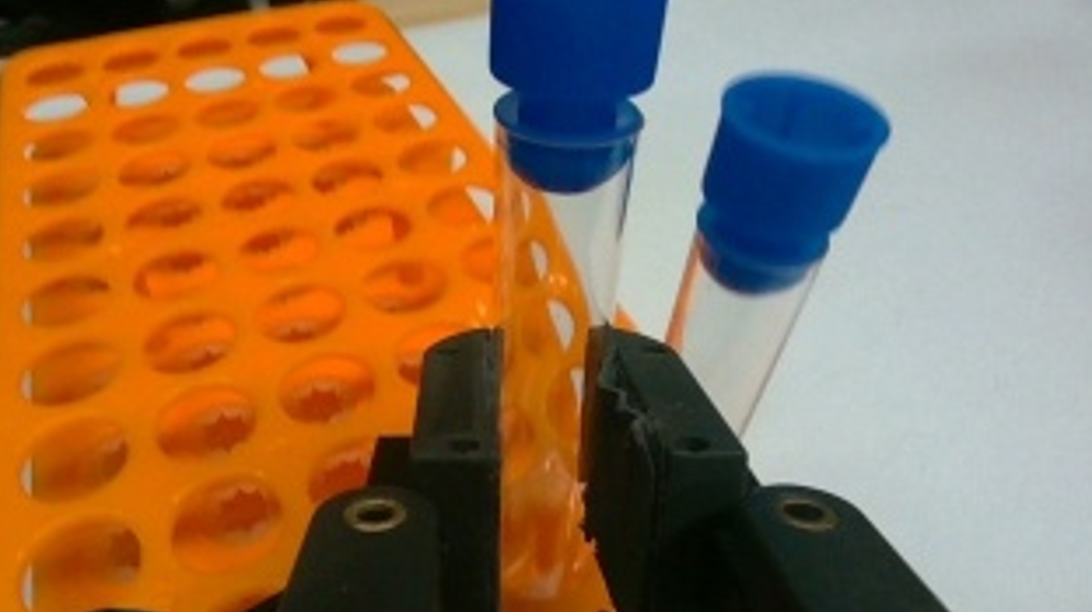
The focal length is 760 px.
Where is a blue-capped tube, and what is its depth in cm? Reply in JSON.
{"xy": [799, 134], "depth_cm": 7.7}
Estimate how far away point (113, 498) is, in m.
0.127
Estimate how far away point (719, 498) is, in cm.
7.5
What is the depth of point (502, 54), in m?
0.063
